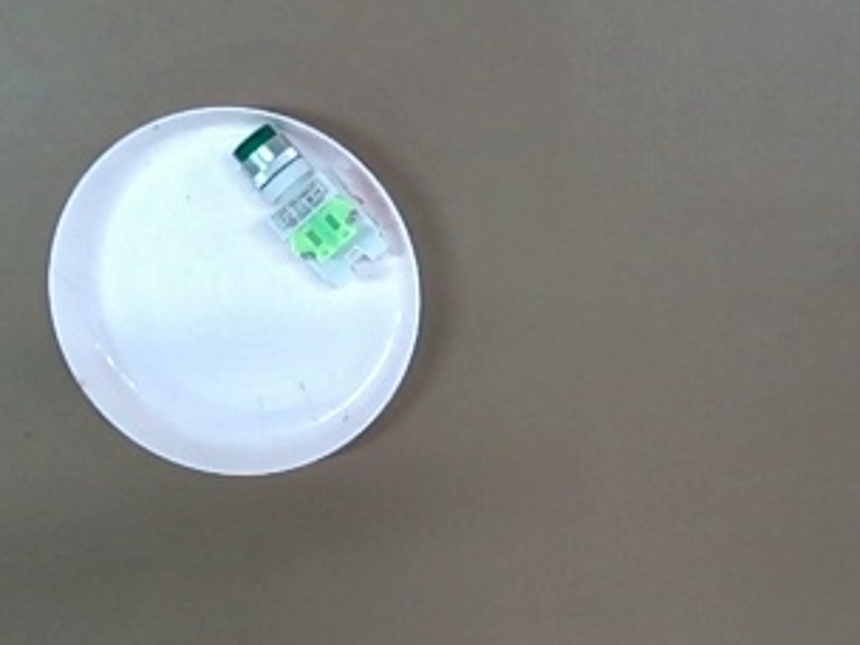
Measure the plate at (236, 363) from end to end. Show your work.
Physical span ≈ 18.5 cm
Edge pixels: (49, 291), (420, 291)
Span in the image = 420 - 49 = 371 px
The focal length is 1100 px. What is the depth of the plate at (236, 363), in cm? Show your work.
Depth = focal length × physical span / span in the image = 1100 × 18.5 / 371 = 54.9 cm
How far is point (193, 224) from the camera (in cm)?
54.9
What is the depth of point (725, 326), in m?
0.550
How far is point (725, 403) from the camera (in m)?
0.556
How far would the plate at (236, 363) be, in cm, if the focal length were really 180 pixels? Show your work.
Depth = focal length × physical span / span in the image = 180 × 18.5 / 371 = 9.0 cm
